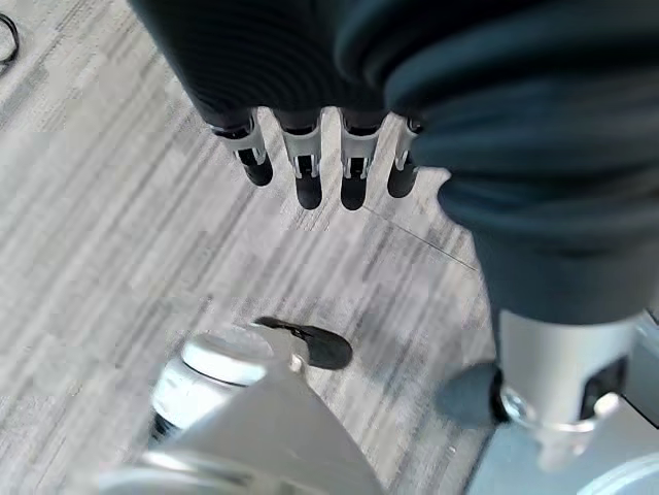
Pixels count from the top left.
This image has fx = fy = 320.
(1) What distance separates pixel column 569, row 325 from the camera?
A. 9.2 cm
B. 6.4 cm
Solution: B
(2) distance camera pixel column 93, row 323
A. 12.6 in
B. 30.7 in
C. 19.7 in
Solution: C
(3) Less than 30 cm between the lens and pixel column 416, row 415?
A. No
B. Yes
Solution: A
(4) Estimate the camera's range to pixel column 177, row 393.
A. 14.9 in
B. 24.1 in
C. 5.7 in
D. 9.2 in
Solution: D
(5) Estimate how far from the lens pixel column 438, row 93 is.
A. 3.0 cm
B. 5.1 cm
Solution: B
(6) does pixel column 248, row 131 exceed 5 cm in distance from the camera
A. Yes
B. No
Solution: A
